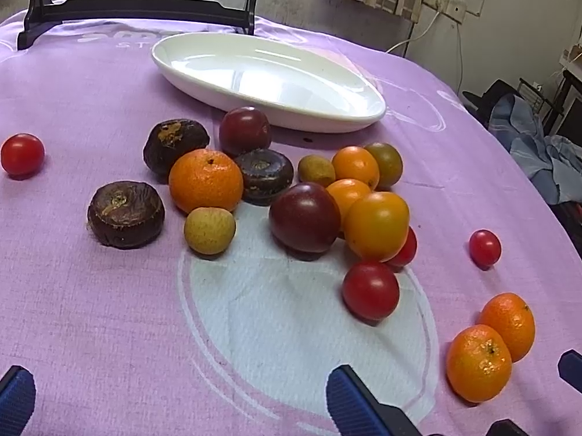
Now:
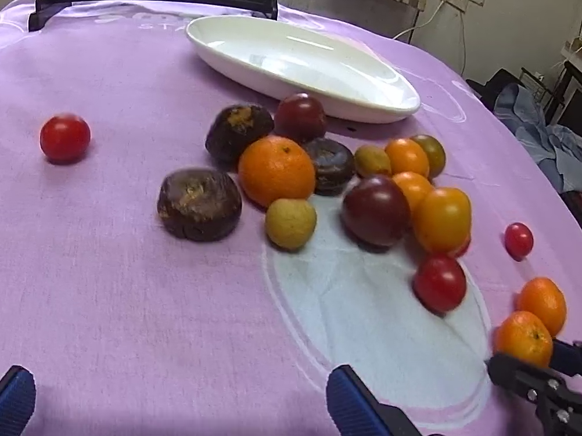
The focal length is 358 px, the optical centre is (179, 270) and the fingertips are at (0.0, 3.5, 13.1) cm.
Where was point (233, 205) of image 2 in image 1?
[151, 214]
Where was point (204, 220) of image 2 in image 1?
[121, 228]
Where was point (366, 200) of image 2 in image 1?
[290, 207]
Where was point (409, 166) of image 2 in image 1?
[355, 174]
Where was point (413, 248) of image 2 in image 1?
[348, 255]
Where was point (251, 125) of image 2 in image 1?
[180, 139]
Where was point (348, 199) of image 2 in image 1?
[274, 207]
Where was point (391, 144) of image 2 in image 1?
[339, 153]
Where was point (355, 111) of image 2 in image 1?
[309, 121]
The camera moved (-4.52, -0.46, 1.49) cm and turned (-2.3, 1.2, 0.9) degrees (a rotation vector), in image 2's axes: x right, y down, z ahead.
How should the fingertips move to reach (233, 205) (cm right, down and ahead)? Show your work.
Match in image 1: (151, 214)
Lens distortion: small
With the camera's turn undone = (151, 214) rotated by (2.3, -1.2, -0.9) degrees = (142, 200)
Shift in x = 142 - 233 = -91 px
Pixels from centre = 142 - 179 = -37 px
Depth = (focal length * move right - pixels from centre * move ahead) / shift = (358 * (-4.52) - (-37) * 1.49) / (-91) = (-1618.16 - (-55.13)) / (-91) = -1563.03 / (-91) = 17.2 cm
Right of the camera = (x - centre x) * depth / focal length = (233 - 179) * 17.2 / 358 = 2.6 cm
Down from the camera = (y - centre y) * depth / focal length = (205 - 270) * 17.2 / 358 = -3.1 cm
Offset = (right, down, depth) - fingertips = (2.6, -3.1, 17.2) - (0.0, 3.5, 13.1) = (2.6, -6.6, 4.1) cm
Between the fingers? no
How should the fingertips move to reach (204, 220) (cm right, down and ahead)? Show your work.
Match in image 1: (121, 228)
Lens distortion: small
With the camera's turn undone = (121, 228) rotated by (2.3, -1.2, -0.9) degrees = (112, 214)
Shift in x = 112 - 204 = -92 px
Pixels from centre = 112 - 179 = -67 px
Depth = (focal length * move right - pixels from centre * move ahead) / shift = (358 * (-4.52) - (-67) * 1.49) / (-92) = (-1618.16 - (-99.83)) / (-92) = -1518.33 / (-92) = 16.5 cm
Right of the camera = (x - centre x) * depth / focal length = (204 - 179) * 16.5 / 358 = 1.2 cm
Down from the camera = (y - centre y) * depth / focal length = (220 - 270) * 16.5 / 358 = -2.3 cm
Offset = (right, down, depth) - fingertips = (1.2, -2.3, 16.5) - (0.0, 3.5, 13.1) = (1.2, -5.8, 3.4) cm
Between the fingers? no
